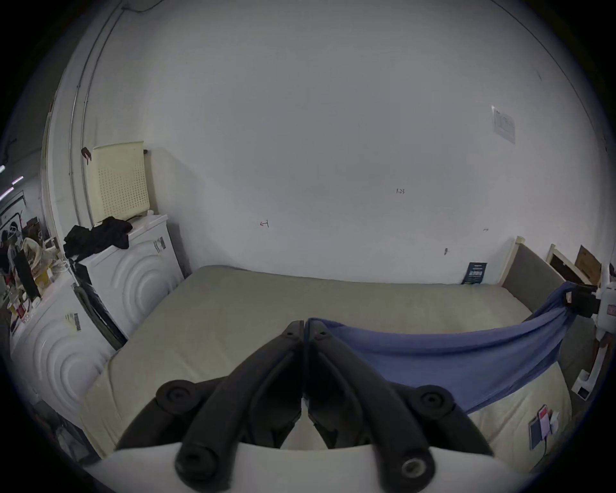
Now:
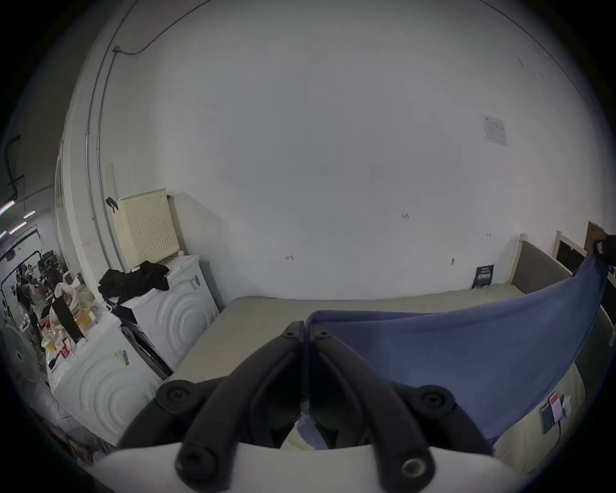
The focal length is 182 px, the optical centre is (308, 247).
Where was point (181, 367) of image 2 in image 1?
[136, 337]
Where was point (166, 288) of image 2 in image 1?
[126, 246]
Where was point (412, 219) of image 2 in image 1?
[407, 196]
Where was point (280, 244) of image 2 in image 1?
[256, 207]
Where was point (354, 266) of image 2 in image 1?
[336, 241]
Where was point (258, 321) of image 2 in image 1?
[221, 293]
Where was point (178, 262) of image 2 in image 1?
[144, 220]
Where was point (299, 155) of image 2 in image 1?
[289, 110]
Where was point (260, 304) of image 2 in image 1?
[227, 275]
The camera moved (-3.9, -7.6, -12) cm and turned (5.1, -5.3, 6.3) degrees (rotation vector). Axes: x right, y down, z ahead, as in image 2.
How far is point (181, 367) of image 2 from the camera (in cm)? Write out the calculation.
Match in image 1: (136, 337)
Lens distortion: too large to triangulate
Depth by eye ≈ 60.9 cm
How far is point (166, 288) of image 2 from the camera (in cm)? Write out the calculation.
Match in image 1: (126, 246)
Lens distortion: too large to triangulate
Depth by eye ≈ 75.1 cm
